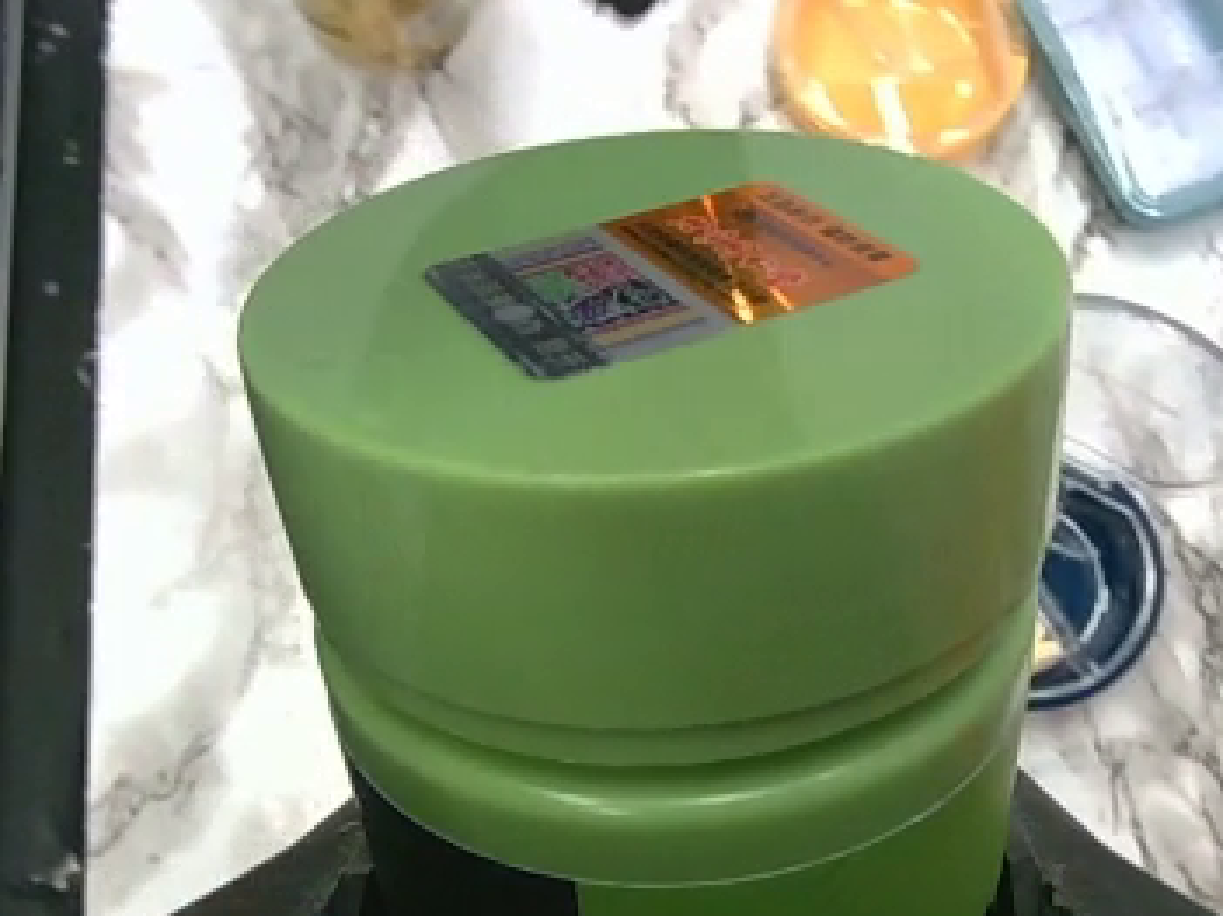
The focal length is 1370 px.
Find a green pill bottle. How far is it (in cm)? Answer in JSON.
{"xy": [663, 437], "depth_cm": 6.3}
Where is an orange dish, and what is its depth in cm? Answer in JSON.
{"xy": [904, 47], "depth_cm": 40.8}
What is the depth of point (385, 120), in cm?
41.0
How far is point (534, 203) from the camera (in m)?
0.09
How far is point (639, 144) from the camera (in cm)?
9.6
